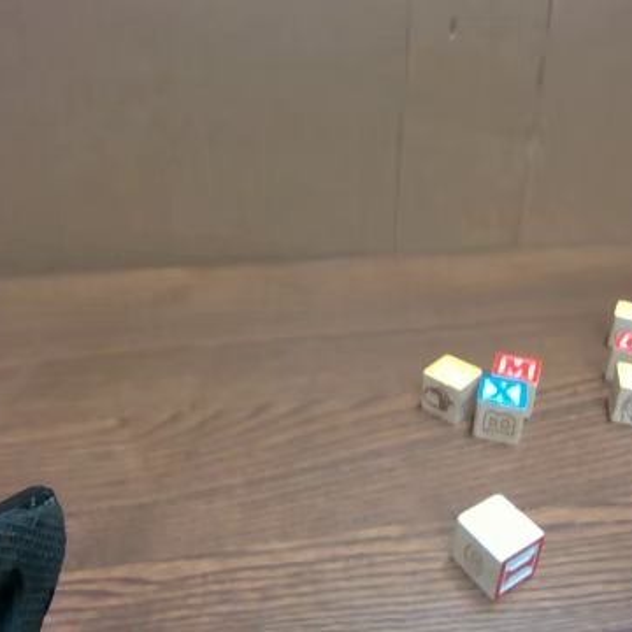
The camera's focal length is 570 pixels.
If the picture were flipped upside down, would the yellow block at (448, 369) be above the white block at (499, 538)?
No.

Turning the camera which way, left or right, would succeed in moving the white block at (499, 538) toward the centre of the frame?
Right.

